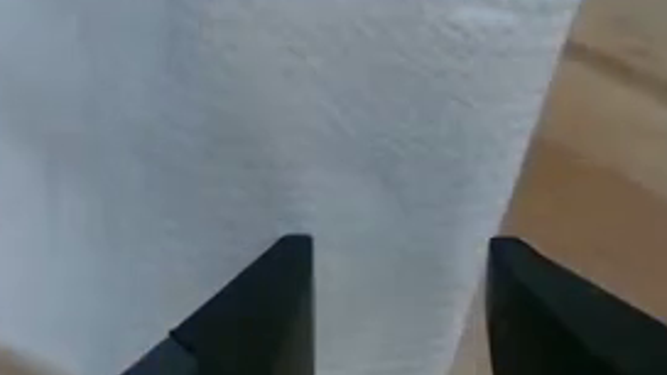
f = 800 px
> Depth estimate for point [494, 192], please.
Its depth is about 13.4 cm.
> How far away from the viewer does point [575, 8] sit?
It's about 12.1 cm away.
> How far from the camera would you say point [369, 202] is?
Around 14.0 cm.
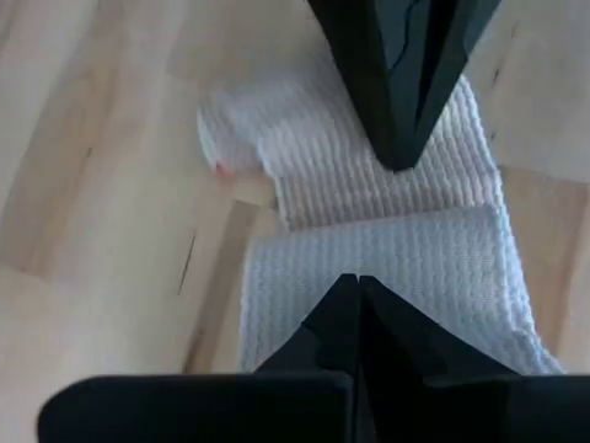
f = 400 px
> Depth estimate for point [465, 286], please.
Its depth is about 10.4 cm.
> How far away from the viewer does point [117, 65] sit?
It's about 16.4 cm away.
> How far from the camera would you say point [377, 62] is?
Around 9.4 cm.
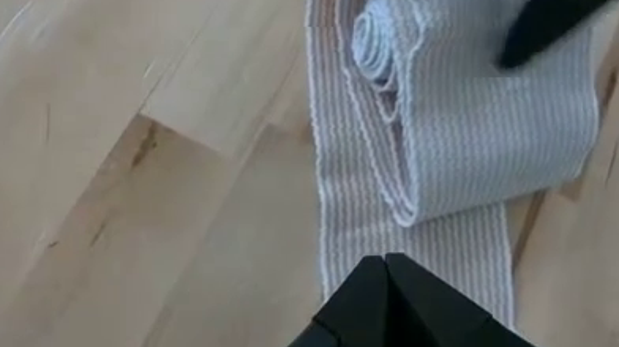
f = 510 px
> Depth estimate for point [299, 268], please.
Its depth is about 18.6 cm.
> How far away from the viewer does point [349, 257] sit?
It's about 19.0 cm away.
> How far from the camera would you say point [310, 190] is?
Around 19.5 cm.
